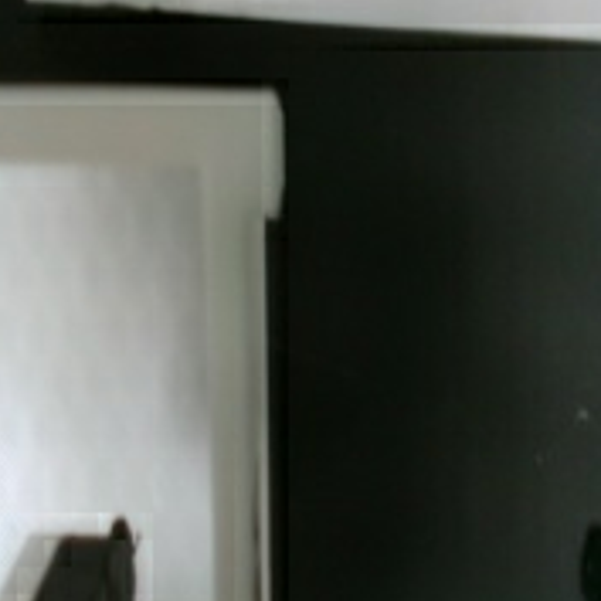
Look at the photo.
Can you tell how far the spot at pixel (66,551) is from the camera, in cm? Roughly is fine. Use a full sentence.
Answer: The camera sees the spot at pixel (66,551) at a depth of 8cm.
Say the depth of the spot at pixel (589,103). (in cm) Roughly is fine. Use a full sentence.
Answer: The spot at pixel (589,103) has a depth from the camera of 10cm.
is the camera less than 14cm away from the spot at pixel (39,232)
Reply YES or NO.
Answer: YES.
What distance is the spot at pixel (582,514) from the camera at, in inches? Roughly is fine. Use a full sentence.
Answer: Along the camera's viewing axis, the spot at pixel (582,514) is 4in out.
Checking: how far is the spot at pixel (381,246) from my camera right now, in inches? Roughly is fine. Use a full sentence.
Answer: The estimated depth of the spot at pixel (381,246) from the camera is 4in.
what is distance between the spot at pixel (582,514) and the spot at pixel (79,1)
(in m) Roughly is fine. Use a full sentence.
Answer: The spot at pixel (582,514) and the spot at pixel (79,1) sit about 0.11m from each other.
